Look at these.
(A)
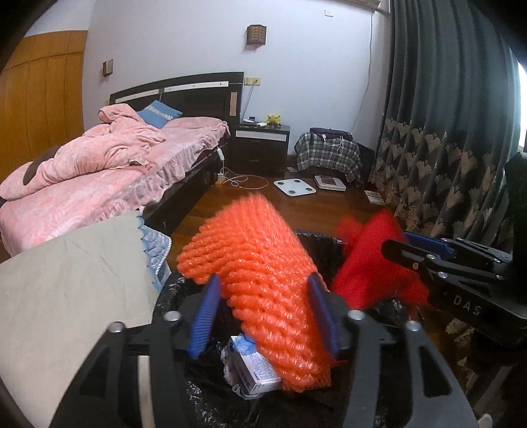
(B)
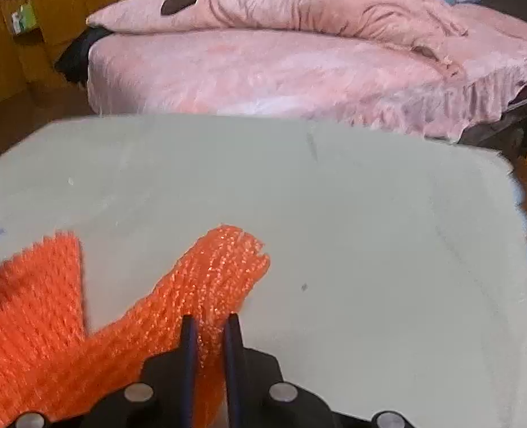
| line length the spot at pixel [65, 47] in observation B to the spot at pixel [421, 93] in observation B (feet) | 9.2 |
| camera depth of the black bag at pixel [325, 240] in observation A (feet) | 1.1 |
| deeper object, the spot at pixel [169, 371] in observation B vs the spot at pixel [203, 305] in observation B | spot at pixel [203, 305] in observation B |
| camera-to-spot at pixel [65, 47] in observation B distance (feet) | 7.6 |
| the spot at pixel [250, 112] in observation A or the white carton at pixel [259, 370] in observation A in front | white carton at pixel [259, 370] in observation A |
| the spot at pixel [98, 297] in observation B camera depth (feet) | 0.6 |
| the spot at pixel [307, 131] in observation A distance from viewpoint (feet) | 6.3 |
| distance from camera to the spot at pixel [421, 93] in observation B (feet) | 2.2 |
